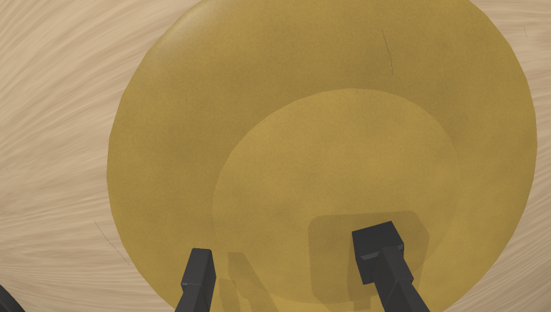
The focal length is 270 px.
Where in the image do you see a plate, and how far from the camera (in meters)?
[321, 149], 0.100 meters

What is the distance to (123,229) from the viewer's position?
4.07 inches

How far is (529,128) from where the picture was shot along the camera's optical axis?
82mm

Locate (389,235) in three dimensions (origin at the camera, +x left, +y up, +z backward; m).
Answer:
(-0.048, -0.034, -0.103)

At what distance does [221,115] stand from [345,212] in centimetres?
6.5

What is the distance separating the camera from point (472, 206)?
10.6 cm

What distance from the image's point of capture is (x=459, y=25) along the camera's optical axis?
0.070 m

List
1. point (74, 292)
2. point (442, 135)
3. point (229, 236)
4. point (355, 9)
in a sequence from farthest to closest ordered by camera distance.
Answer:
point (74, 292)
point (229, 236)
point (442, 135)
point (355, 9)

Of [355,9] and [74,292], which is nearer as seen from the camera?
[355,9]

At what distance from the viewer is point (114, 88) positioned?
0.095 meters

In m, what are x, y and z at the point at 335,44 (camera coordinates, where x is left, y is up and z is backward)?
(-0.019, 0.036, -0.079)

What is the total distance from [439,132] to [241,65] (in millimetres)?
82

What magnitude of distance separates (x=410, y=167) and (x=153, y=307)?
0.582 feet

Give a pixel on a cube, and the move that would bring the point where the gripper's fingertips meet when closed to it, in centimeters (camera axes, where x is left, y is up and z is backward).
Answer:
(372, 246), offset (-3.1, 0.5, -0.4)

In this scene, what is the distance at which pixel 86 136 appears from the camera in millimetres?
103

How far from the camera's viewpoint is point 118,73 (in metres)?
0.093

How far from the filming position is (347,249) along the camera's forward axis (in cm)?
11.9

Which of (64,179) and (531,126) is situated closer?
(531,126)

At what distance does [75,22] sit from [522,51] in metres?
0.205
